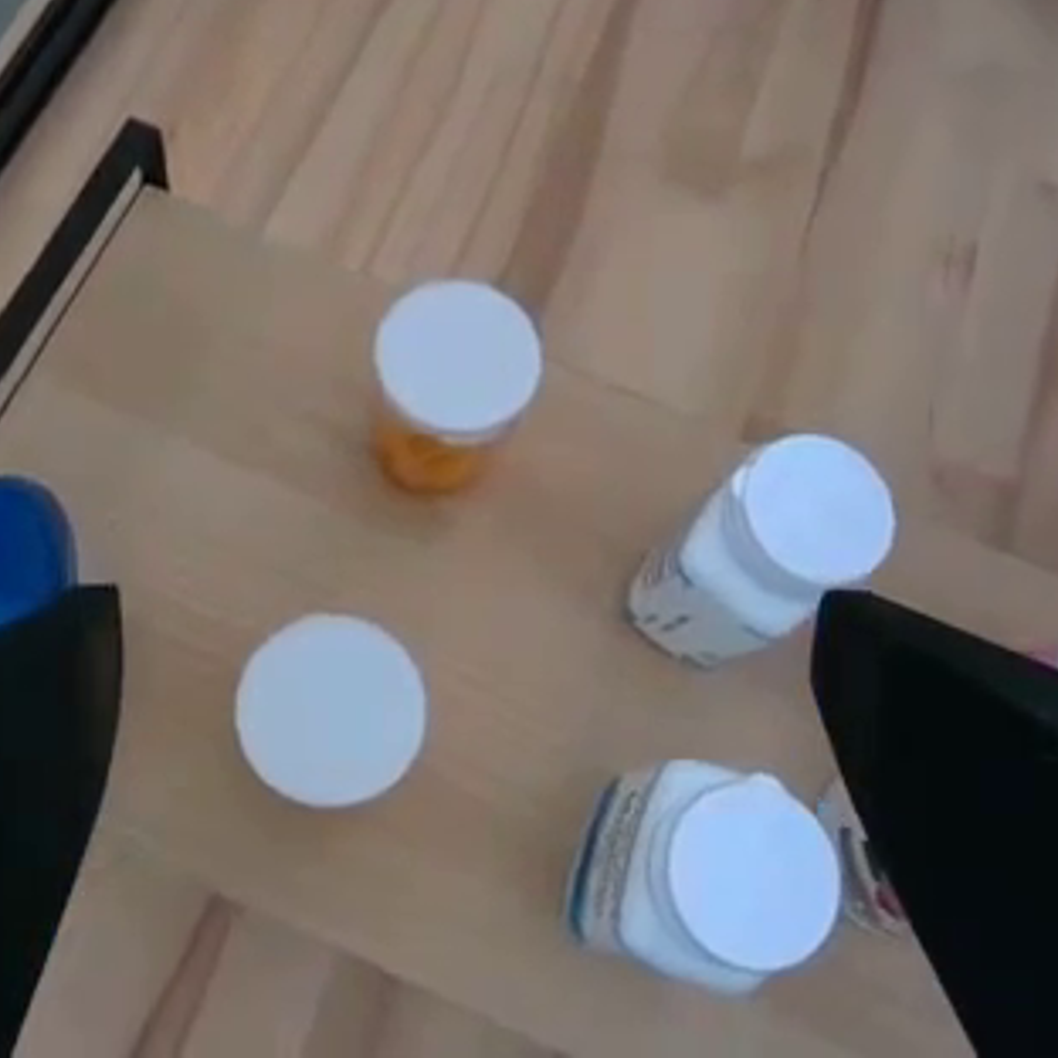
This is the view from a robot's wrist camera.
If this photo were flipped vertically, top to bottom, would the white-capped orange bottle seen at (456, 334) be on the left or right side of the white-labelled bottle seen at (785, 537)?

left

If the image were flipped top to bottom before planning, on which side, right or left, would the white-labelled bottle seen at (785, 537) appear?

right

